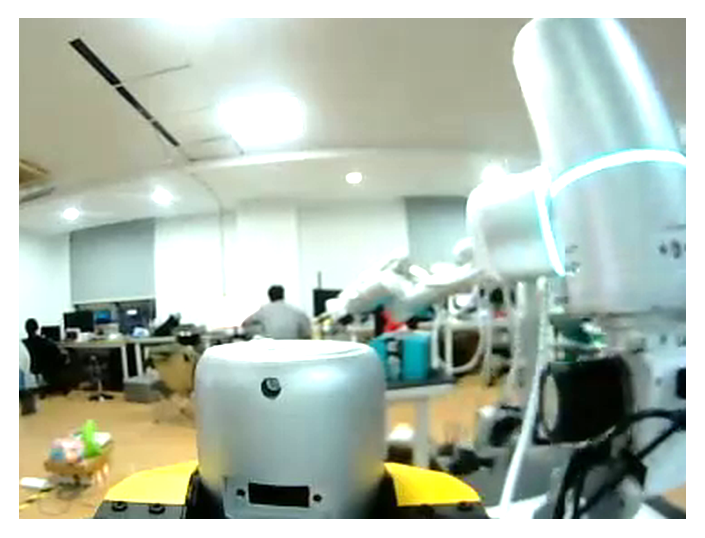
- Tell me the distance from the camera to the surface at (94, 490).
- about 5.3 feet
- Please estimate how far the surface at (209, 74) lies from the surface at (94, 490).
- about 9.2 feet
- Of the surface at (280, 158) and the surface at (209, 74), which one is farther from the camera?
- the surface at (280, 158)
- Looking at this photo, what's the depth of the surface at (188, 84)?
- about 7.5 feet
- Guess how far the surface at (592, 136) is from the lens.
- about 0.5 feet
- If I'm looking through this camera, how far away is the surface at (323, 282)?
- about 15.6 feet
